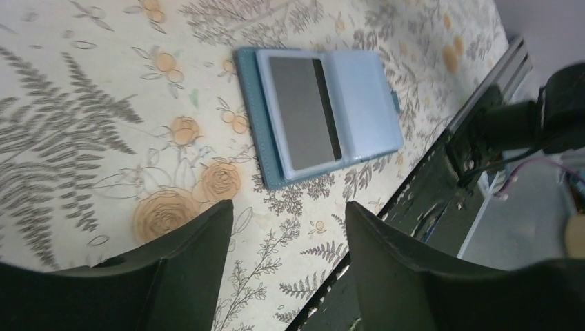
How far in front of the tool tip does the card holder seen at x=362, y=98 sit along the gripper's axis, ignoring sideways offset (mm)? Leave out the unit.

137

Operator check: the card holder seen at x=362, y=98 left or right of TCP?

right

